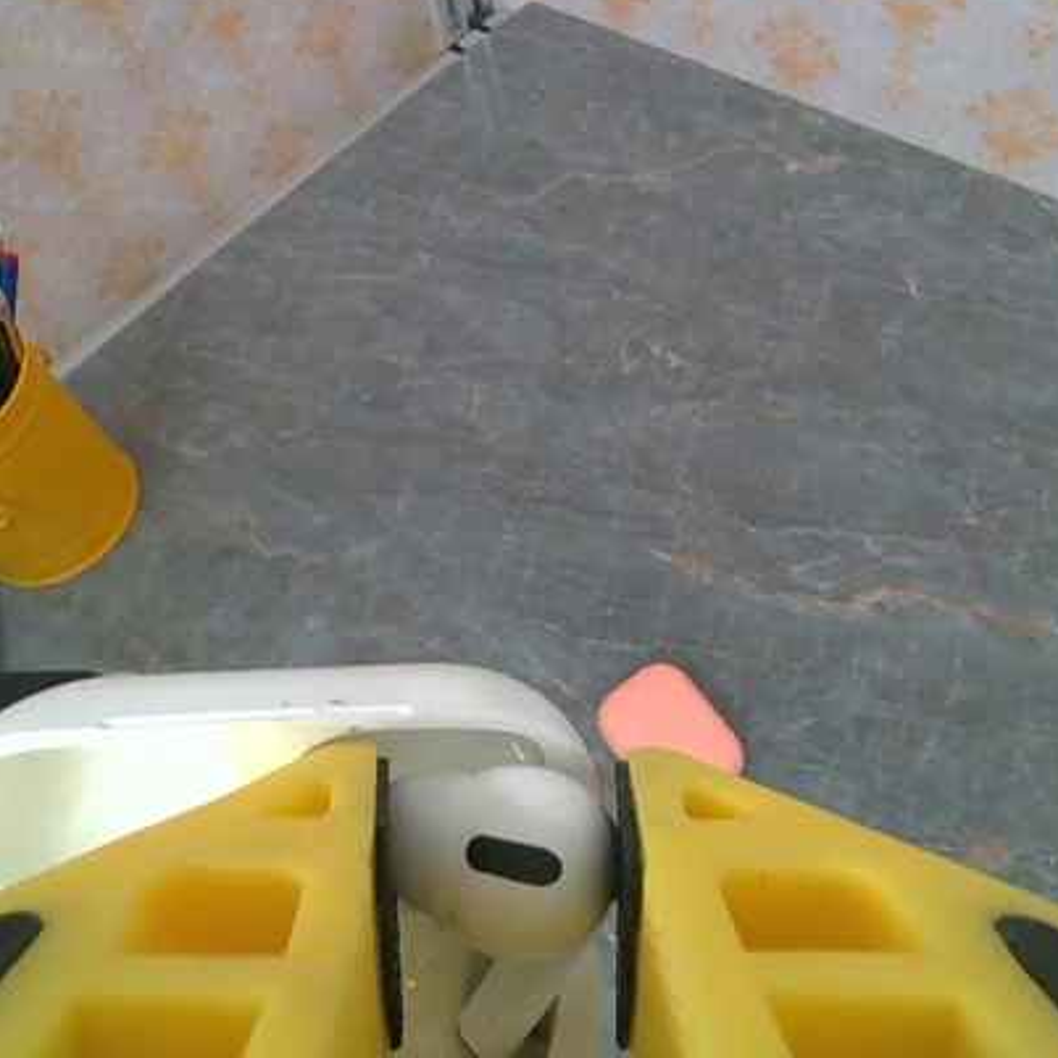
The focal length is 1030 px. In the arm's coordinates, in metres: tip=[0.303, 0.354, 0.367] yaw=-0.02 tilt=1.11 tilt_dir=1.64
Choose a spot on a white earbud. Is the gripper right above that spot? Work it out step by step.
White earbud: pixel (517, 846)
Spot straight below the gripper: (517, 804)
Gap right in the picture ~ 0.000 m
Gap up in the picture ~ -0.005 m
Picture right, in the arm's axes = (cos(yaw), sin(yaw)) = (cos(-0.02), sin(-0.02)) = (1.000, -0.020)
Picture up, in the arm's axes = (-sin(yaw), cos(yaw)) = (0.020, 1.000)
Move = gap right * picture right + gap up * picture up = 0.000 * (1.000, -0.020) + (-0.005) * (0.020, 1.000) = (0.000, -0.005) m
New position = tip + move = (0.303, 0.354) + (0.000, -0.005) = (0.303, 0.349) m
Length of the move = sqrt(0.000**2 + (-0.005)**2) = 0.005 m
Lined up (within 0.02 m)? 0.005 < 0.02, so yes
